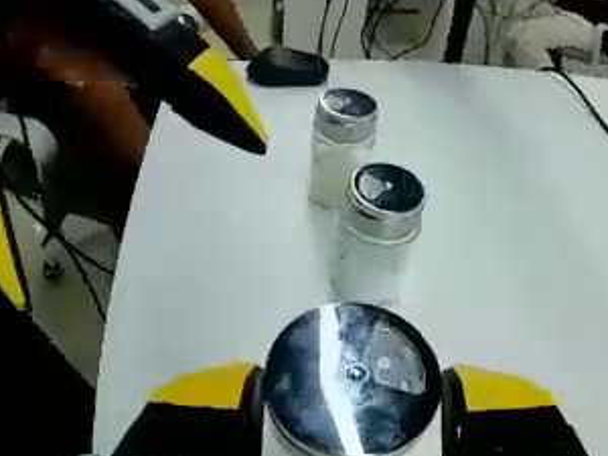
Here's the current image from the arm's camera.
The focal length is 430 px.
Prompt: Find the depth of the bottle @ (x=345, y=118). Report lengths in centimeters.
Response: 29.2

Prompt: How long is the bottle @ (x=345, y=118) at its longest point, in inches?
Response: 3.7

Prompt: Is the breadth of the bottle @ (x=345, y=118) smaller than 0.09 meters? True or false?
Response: true

